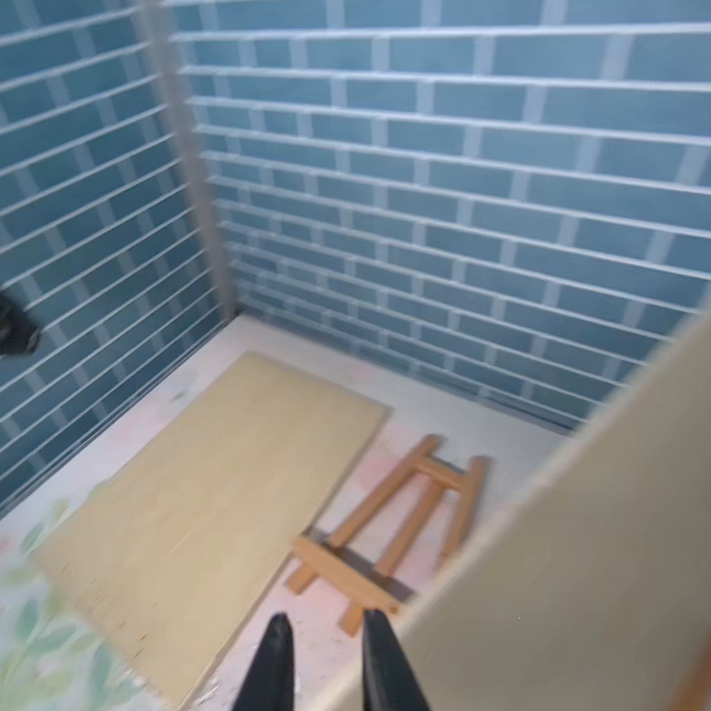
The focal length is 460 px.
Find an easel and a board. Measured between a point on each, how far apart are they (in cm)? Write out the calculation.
Easel: at (320, 562), depth ≈ 56.3 cm
Board: at (167, 556), depth ≈ 60.0 cm
Gap across the image ≈ 20.1 cm
Depth gap = 60.0 − 56.3 = 3.7 cm
Distance = √(gap across the image² + depth gap²) = √(20.1² + 3.7²) = 20.4 cm
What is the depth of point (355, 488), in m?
0.658
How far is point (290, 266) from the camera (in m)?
0.877
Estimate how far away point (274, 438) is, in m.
0.732
